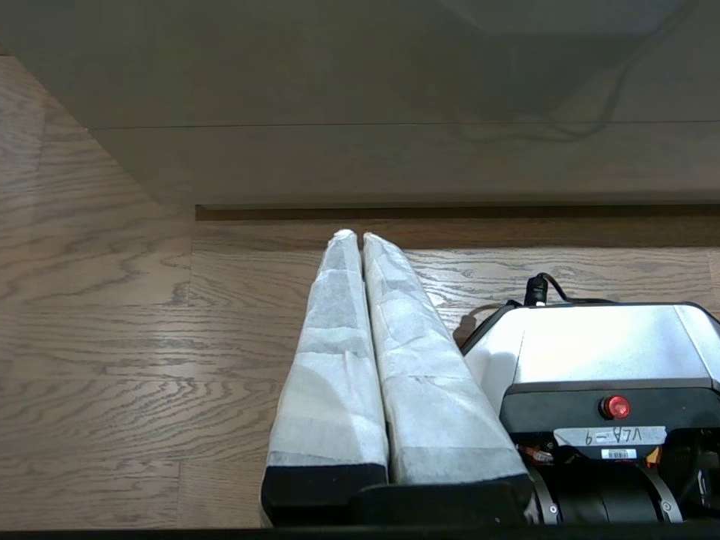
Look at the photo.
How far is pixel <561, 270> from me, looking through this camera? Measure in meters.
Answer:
Approximately 0.916 m
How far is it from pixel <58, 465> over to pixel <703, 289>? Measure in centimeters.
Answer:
Approximately 116.3 cm
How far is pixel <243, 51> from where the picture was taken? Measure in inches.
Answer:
Approximately 18.3 in
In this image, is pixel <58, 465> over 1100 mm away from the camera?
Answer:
No
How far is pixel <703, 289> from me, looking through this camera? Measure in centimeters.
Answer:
Approximately 92.8 cm
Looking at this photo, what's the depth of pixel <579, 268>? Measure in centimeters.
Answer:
Approximately 92.3 cm
